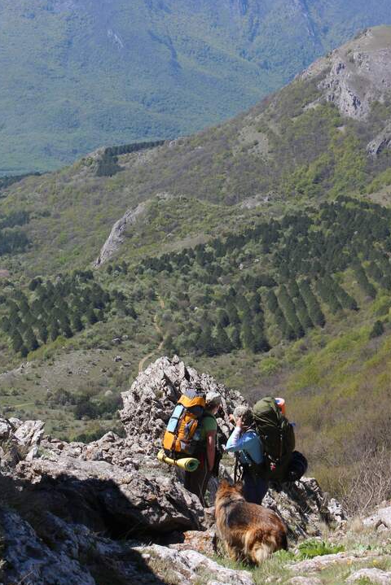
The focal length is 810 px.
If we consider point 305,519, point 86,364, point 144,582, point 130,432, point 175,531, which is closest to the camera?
point 144,582

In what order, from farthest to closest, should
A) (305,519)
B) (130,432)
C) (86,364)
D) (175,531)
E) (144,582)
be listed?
(86,364), (130,432), (305,519), (175,531), (144,582)

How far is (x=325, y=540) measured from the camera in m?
10.3

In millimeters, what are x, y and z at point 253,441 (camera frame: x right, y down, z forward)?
(753, 1931, 10476)

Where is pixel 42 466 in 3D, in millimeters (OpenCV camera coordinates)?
(-2050, 2343, 10819)

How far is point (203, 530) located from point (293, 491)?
363 centimetres

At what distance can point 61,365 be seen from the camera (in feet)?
256

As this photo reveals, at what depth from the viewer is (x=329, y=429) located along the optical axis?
51.3 metres

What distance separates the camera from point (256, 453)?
1050 cm

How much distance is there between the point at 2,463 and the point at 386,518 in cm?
527

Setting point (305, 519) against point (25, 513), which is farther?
point (305, 519)

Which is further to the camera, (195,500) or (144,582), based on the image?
(195,500)

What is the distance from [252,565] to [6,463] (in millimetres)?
3653

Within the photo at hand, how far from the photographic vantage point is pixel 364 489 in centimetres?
2210

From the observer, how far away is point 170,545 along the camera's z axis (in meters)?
9.93

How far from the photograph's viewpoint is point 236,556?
8779 mm

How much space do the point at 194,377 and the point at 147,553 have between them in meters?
10.1

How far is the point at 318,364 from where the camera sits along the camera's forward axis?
256 feet

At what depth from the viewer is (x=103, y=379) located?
72.6 meters

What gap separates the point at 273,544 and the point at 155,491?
2.22 meters

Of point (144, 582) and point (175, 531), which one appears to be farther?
point (175, 531)

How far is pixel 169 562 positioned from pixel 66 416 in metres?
48.2

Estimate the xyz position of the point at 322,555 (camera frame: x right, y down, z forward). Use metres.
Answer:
(1.42, 2.93, 8.99)
